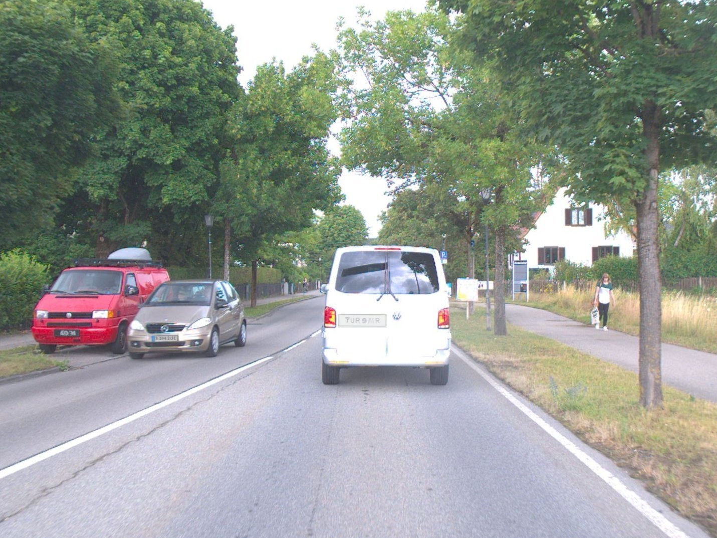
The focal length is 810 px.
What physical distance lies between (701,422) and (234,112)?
27134mm

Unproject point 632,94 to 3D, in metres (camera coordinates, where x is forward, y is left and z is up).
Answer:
(7.89, -2.71, 1.64)

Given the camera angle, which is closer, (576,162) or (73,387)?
(576,162)

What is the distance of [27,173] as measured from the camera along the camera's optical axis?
14.0 metres

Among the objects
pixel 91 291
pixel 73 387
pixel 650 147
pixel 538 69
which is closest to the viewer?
pixel 650 147

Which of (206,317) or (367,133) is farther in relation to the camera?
(367,133)

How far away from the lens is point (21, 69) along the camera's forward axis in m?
12.6

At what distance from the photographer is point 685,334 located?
2051 cm

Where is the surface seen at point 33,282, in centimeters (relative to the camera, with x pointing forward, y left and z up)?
(2483, 975, -37)

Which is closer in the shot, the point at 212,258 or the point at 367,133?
the point at 367,133

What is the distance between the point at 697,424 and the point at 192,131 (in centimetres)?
2793

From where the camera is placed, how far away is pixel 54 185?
1493 centimetres

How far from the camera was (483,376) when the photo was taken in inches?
506

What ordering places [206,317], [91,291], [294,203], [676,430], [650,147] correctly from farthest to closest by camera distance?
[294,203]
[91,291]
[206,317]
[650,147]
[676,430]

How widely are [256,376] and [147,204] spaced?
2368 cm

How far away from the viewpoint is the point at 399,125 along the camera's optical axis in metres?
18.9

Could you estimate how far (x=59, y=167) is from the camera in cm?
1526

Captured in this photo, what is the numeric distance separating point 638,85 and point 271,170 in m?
25.7

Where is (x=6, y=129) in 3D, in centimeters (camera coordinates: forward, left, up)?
(1310, 556, 210)

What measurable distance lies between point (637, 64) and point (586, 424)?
11.7 feet

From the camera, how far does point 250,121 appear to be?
110ft

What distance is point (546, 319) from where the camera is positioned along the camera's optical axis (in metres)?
30.3

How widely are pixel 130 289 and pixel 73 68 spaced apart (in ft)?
23.2
